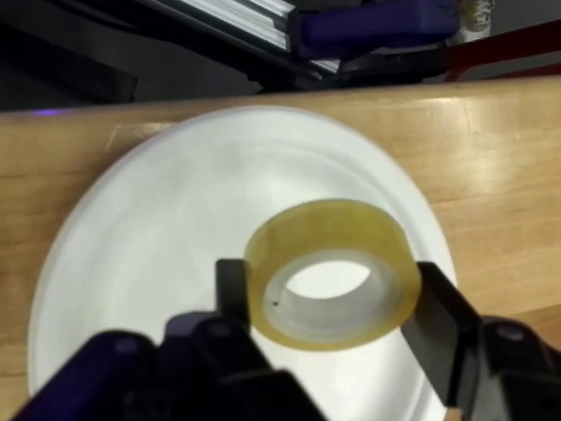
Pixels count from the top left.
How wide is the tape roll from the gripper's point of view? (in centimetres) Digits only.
4.4
